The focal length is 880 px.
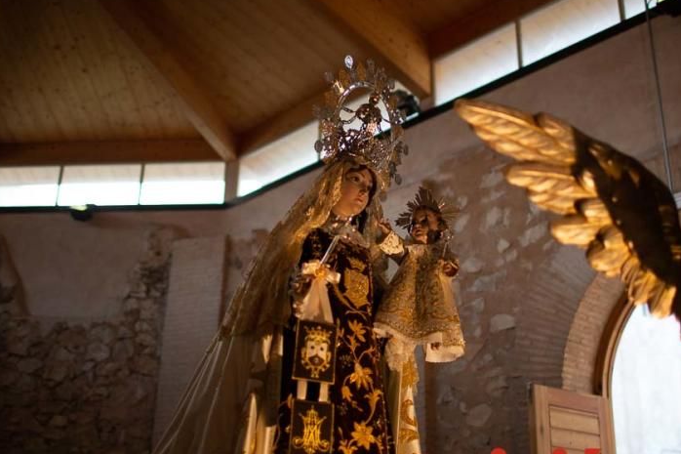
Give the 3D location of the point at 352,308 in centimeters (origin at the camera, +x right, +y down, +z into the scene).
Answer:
(6, 38, 416)

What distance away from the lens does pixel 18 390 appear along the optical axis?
26.6ft

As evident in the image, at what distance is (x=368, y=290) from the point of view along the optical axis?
4258 mm

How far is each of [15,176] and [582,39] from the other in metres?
6.20

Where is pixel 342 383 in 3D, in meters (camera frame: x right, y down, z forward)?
(0.01, 0.70, 3.96)

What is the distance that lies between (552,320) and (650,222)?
336 centimetres

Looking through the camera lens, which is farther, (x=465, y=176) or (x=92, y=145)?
(x=92, y=145)

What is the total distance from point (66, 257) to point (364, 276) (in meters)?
5.30

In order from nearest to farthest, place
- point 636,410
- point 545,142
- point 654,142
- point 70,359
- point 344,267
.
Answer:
point 545,142 < point 344,267 < point 654,142 < point 70,359 < point 636,410

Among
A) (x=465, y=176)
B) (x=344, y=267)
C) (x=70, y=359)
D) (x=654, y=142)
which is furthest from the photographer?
(x=70, y=359)

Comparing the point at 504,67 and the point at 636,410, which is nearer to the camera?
the point at 504,67

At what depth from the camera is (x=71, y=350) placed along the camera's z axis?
8317mm

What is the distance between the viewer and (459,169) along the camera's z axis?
697cm

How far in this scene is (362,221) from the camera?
177 inches

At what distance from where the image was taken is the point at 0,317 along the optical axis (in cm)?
839

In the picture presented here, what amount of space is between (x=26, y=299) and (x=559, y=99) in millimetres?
5305

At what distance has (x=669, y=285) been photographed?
2528 mm

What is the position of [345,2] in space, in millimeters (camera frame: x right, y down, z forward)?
(44, -1840, 7206)

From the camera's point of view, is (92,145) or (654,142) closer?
(654,142)

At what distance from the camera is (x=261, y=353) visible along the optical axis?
3.92 metres

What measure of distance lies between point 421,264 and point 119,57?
17.6 ft

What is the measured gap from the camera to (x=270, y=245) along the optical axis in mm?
4205

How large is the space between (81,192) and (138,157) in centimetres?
71
